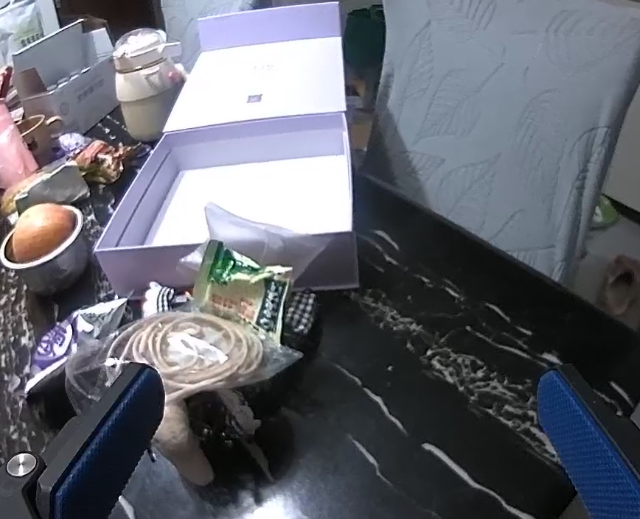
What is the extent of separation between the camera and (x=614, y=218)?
1.447m

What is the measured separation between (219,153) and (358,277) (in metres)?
0.267

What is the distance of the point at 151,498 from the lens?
25.1 cm

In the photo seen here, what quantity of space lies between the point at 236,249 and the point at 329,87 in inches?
12.05

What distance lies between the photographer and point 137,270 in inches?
14.44

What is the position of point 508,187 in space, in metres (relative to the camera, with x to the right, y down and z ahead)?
(0.263, -0.100, 0.593)

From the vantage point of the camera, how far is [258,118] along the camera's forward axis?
20.00 inches

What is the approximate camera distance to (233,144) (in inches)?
20.75

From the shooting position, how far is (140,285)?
37.9cm

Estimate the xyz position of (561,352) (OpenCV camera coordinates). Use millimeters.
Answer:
(177, 72, 297)

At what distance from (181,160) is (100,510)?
511mm

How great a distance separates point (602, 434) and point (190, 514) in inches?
9.83

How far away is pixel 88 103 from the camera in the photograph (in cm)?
71.5

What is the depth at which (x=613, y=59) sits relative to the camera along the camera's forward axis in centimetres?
43.1

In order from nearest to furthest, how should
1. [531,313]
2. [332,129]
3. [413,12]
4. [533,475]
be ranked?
1. [533,475]
2. [531,313]
3. [332,129]
4. [413,12]

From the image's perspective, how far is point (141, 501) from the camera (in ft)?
0.820

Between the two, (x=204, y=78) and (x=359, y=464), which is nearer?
(x=359, y=464)

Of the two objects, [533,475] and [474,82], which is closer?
[533,475]

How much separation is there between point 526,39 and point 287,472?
60.3cm

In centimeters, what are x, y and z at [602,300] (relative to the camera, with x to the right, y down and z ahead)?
(86.4, 13.9, 120.4)

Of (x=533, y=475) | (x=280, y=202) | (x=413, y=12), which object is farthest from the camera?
(x=413, y=12)

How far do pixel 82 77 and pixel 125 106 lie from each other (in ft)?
0.636

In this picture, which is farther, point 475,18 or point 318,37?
point 318,37
